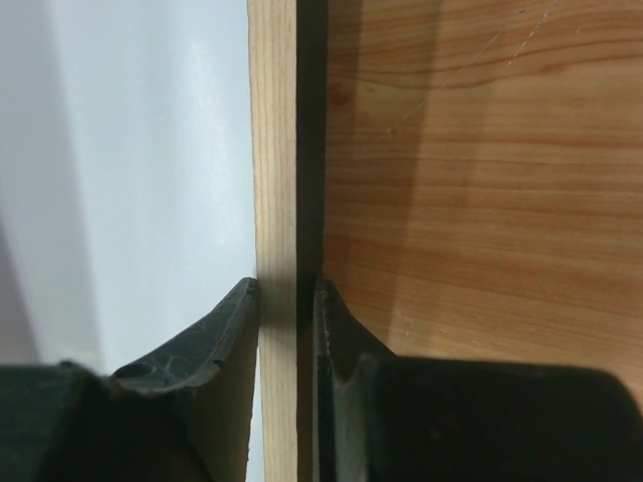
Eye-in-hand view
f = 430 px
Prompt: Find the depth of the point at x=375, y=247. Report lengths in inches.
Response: ~6.8 inches

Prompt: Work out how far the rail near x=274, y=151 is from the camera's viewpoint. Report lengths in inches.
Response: ~4.9 inches

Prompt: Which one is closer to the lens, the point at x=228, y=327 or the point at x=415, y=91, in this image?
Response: the point at x=228, y=327

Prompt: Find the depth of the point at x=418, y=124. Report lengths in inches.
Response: ~6.2 inches

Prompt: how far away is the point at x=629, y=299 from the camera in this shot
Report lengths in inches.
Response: ~5.6 inches

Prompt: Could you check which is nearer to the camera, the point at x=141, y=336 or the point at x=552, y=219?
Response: the point at x=552, y=219

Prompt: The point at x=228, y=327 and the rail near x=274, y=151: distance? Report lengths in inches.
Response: ~2.1 inches

